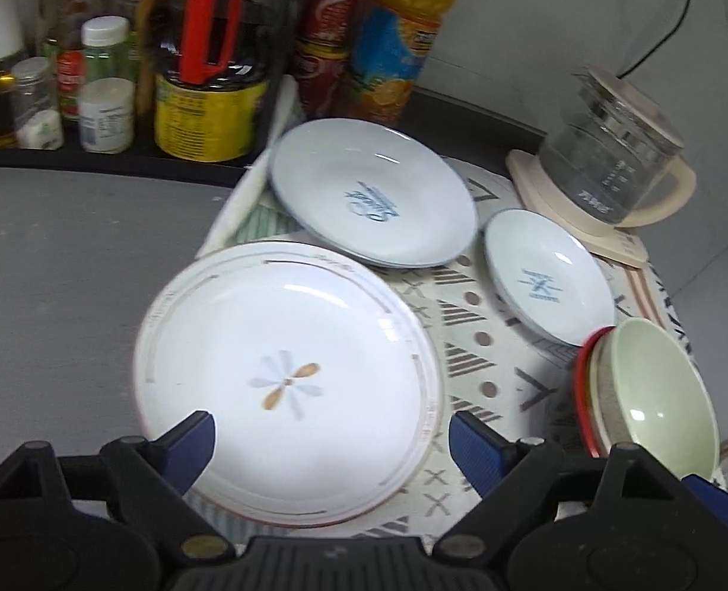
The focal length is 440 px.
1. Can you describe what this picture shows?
A gripper's view of a counter with white plates, some stacked bowls, a glass kettle, and bottles and cans along the back.
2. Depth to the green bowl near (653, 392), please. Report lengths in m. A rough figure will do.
0.32
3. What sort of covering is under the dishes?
A pale cloth with geometric patterns
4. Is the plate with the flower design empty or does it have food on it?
Empty
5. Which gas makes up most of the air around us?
Nitrogen
